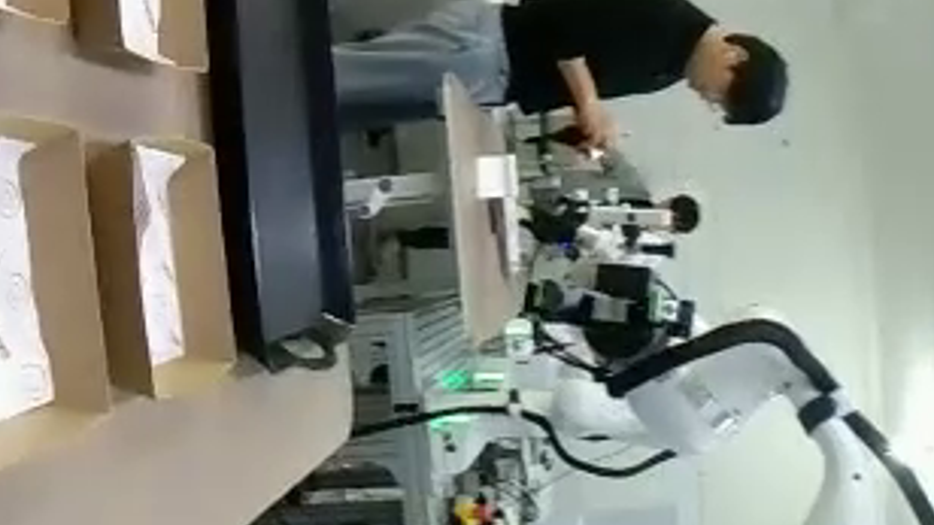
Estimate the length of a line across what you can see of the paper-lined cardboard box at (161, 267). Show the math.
Actual span ≈ 15.3 cm
Endpoints: (149, 141), (175, 394)
Span in the image = sqrt((175 - 149)^2 + (394 - 141)^2) = 254 px
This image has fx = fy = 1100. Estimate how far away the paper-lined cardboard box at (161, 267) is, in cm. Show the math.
Depth = focal length * actual span / span in the image = 1100 * 15.3 / 254 = 66.3 cm
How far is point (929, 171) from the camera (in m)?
4.30
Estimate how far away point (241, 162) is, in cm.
76.6
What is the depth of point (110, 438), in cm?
57.7
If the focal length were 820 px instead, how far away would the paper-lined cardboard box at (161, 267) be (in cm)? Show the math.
Depth = focal length * actual span / span in the image = 820 * 15.3 / 254 = 49.4 cm
